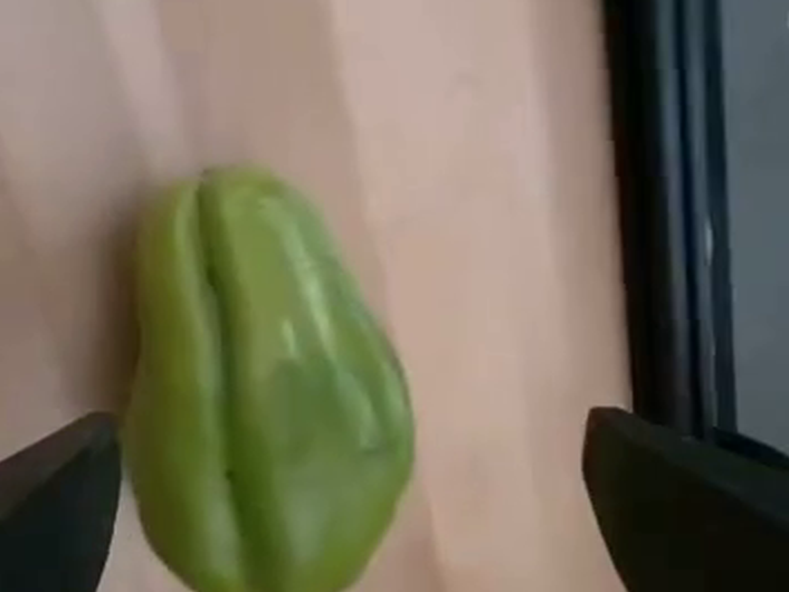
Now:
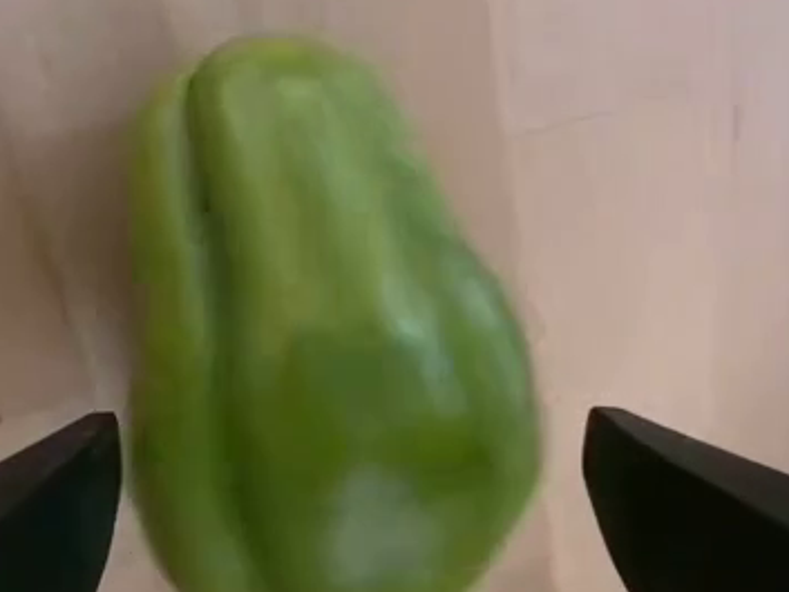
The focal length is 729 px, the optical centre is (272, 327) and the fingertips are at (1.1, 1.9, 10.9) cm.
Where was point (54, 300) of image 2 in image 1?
[50, 335]
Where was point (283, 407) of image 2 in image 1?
[268, 412]
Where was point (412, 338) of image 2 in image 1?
[345, 365]
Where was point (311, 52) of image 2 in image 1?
[272, 179]
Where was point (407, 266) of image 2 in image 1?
[337, 318]
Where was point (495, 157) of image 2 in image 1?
[364, 240]
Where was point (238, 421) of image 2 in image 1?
[235, 423]
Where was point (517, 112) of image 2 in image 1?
[378, 209]
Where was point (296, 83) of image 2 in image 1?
[269, 201]
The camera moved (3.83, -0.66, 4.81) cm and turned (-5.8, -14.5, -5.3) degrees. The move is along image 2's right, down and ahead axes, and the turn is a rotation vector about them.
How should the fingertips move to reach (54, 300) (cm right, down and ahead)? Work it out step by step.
In image 1: (50, 335)
Lens distortion: small
With the camera's turn undone = (50, 335) rotated by (5.8, 14.5, 5.3) degrees = (244, 251)
Shift in x = 244 - 54 = 190 px
Pixels from centre = 244 - 272 = -28 px
Depth = (focal length * move right - pixels from centre * move ahead) / shift = (729 * 3.83 - (-28) * 4.81) / 190 = (2792.07 - (-134.68)) / 190 = 2926.75 / 190 = 15.4 cm
Right of the camera = (x - centre x) * depth / focal length = (54 - 272) * 15.4 / 729 = -4.6 cm
Down from the camera = (y - centre y) * depth / focal length = (300 - 327) * 15.4 / 729 = -0.6 cm
Offset = (right, down, depth) - fingertips = (-4.6, -0.6, 15.4) - (1.1, 1.9, 10.9) = (-5.7, -2.5, 4.5) cm
Is that point where the fingertips would close? no
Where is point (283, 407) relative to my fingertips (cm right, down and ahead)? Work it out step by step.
In image 1: (268, 412)
Lens distortion: small
With the camera's turn undone = (268, 412) rotated by (5.8, 14.5, 5.3) degrees = (451, 347)
Shift in x = 451 - 283 = 168 px
Pixels from centre = 451 - 272 = 179 px
Depth = (focal length * move right - pixels from centre * move ahead) / shift = (729 * 3.83 - 179 * 4.81) / 168 = (2792.07 - 860.99) / 168 = 1931.08 / 168 = 11.5 cm
Right of the camera = (x - centre x) * depth / focal length = (283 - 272) * 11.5 / 729 = 0.2 cm
Down from the camera = (y - centre y) * depth / focal length = (407 - 327) * 11.5 / 729 = 1.3 cm
Offset = (right, down, depth) - fingertips = (0.2, 1.3, 11.5) - (1.1, 1.9, 10.9) = (-0.9, -0.6, 0.6) cm
Is that point where the fingertips would close? maybe
